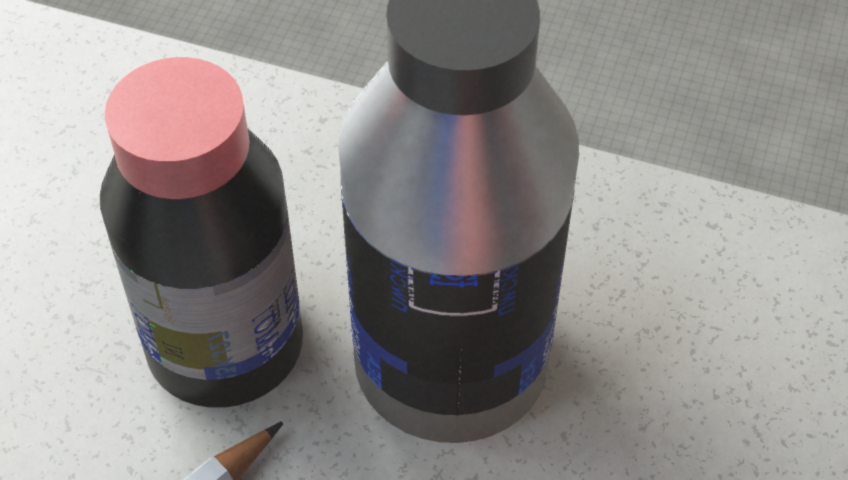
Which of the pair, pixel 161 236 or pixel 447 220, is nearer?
pixel 447 220

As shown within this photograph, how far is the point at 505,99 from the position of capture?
27.5 centimetres

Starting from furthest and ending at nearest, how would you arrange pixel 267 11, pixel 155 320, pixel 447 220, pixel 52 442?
pixel 267 11 > pixel 52 442 > pixel 155 320 > pixel 447 220

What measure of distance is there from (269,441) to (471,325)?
0.072 m

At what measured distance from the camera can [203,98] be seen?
30.5 centimetres

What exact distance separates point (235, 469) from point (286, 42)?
1016 mm

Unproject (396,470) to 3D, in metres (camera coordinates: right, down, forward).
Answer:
(-0.007, 0.059, 0.357)

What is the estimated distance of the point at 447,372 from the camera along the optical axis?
33.3cm

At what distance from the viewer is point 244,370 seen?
35.6 cm

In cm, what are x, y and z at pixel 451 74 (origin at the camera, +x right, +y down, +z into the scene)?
(0.5, -3.1, 26.5)

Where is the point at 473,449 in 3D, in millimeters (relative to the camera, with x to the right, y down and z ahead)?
(13, 54, 361)

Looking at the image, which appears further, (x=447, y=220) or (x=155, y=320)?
(x=155, y=320)

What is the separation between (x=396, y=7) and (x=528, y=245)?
0.196ft

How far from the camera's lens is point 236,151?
30.5cm

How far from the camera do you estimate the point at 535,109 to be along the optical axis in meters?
0.286

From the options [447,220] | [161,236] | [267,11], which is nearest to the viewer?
[447,220]

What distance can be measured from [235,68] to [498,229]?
0.572 ft

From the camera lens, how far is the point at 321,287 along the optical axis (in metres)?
0.390

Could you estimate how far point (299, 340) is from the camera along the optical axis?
374 mm

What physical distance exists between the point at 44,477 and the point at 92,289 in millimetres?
58

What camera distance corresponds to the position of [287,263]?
0.342 m

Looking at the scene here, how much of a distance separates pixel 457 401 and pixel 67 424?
0.104m

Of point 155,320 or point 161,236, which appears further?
point 155,320
